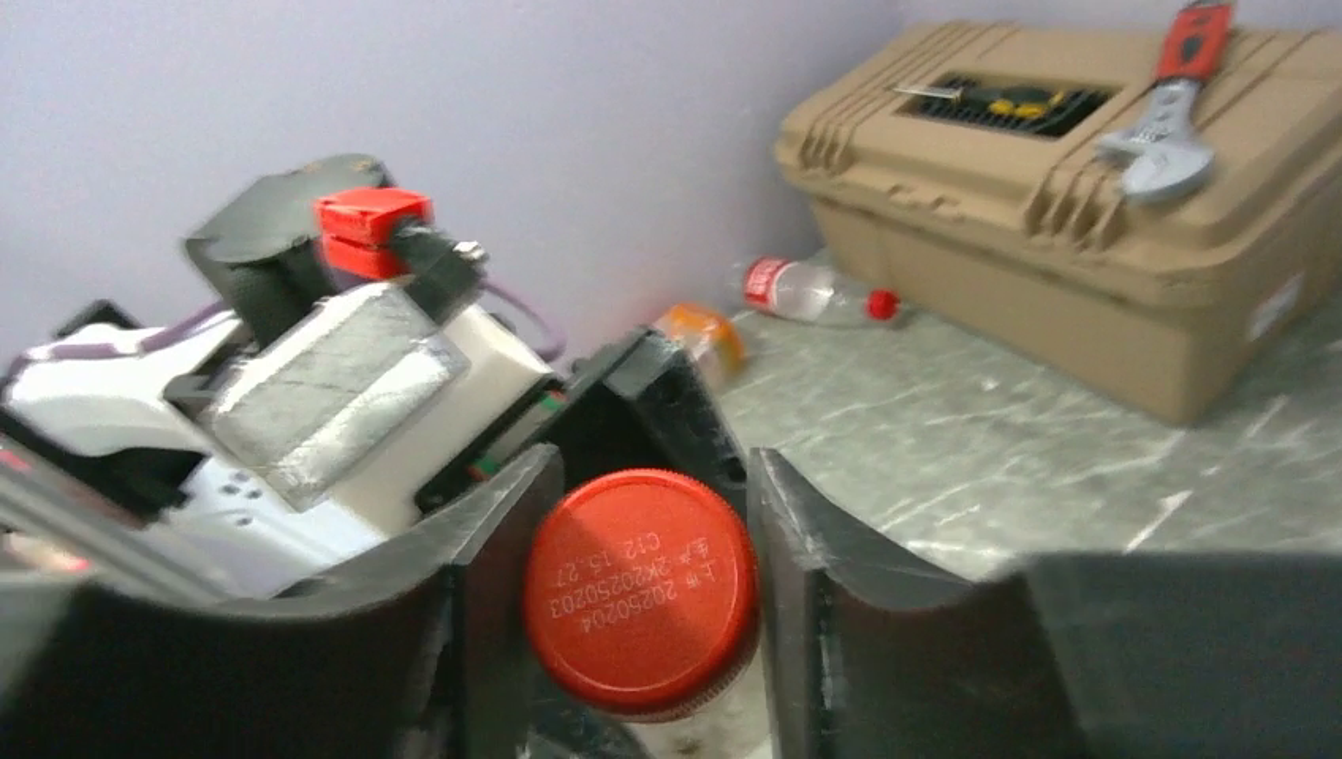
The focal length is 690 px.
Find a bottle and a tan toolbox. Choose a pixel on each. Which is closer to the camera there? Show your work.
Bottle: at (798, 291), depth ~ 78.7 cm
Tan toolbox: at (975, 217), depth ~ 52.2 cm
Compare the depths: 52.2 < 78.7
Closer: tan toolbox
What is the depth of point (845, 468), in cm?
63.7
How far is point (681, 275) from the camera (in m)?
0.843
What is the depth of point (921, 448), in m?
0.619
